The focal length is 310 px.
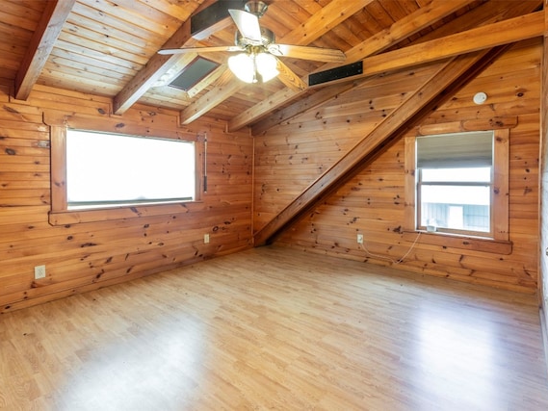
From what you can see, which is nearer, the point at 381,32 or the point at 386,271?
the point at 381,32

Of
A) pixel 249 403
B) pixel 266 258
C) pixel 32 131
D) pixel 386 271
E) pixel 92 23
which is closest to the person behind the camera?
pixel 249 403

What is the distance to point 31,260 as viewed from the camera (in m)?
3.14

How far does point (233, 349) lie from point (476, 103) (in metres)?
3.68

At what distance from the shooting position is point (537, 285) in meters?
3.24

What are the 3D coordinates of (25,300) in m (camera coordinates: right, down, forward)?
(-2.51, 0.96, 3.11)

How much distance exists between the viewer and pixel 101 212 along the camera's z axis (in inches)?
143

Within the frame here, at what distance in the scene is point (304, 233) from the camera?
17.4 feet

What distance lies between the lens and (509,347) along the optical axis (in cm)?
228

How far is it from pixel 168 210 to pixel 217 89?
177cm

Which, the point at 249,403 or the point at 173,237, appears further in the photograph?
the point at 173,237

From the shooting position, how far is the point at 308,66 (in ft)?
12.0

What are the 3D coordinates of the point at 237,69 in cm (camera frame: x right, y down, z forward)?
(-29, -106, 240)

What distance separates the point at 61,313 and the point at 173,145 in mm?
2472

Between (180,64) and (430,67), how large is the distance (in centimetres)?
278

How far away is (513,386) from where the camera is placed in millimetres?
1863

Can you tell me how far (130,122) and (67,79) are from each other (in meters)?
0.82

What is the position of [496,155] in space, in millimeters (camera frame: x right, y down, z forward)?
(2505, -564, 3431)

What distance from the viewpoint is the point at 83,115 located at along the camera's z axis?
3443 mm

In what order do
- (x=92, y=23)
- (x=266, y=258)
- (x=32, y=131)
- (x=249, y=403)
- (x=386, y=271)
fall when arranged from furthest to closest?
(x=266, y=258) → (x=386, y=271) → (x=32, y=131) → (x=92, y=23) → (x=249, y=403)

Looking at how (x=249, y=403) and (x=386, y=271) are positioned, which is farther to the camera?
(x=386, y=271)

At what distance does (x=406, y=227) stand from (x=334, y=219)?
1.12 meters

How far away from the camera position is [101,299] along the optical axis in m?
3.30
